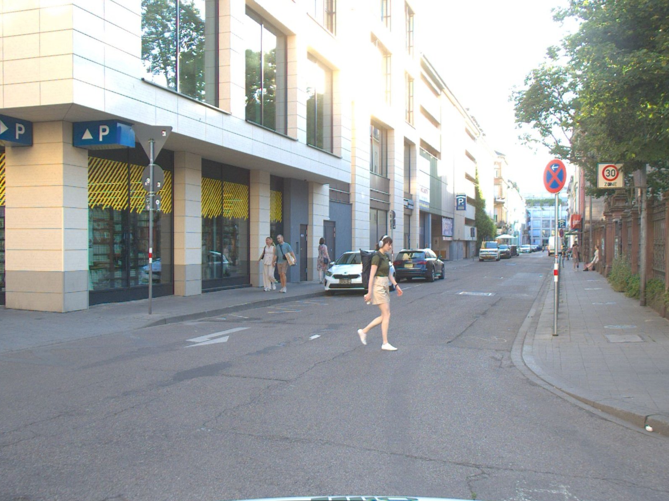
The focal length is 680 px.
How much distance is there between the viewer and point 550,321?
14425 mm

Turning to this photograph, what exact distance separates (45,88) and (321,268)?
613 inches

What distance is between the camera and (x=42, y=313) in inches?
554

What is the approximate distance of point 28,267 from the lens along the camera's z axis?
557 inches

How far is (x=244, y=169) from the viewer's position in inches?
857

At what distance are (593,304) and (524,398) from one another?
1120 centimetres

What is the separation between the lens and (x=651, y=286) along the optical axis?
54.6 ft

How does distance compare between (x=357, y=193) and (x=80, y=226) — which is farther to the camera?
(x=357, y=193)

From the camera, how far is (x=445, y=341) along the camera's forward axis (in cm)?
1199

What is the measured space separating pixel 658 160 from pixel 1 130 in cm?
1277

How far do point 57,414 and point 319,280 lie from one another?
2159 cm

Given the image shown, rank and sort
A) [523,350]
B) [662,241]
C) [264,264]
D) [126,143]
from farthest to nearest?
[264,264]
[662,241]
[126,143]
[523,350]

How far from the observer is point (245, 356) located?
10.1 m

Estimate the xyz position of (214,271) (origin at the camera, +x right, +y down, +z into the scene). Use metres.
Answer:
(-4.61, 0.78, 25.99)

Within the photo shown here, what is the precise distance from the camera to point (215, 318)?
50.5 feet

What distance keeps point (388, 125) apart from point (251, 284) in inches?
753

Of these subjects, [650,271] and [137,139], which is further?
[650,271]

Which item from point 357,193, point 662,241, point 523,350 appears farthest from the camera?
point 357,193

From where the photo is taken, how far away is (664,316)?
47.0ft

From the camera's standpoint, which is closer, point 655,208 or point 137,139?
point 137,139

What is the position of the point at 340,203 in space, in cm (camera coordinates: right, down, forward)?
(28, -208, 3166)

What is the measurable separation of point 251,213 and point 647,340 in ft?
47.8

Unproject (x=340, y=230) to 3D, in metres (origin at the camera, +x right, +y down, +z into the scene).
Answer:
(0.27, -0.88, 31.28)
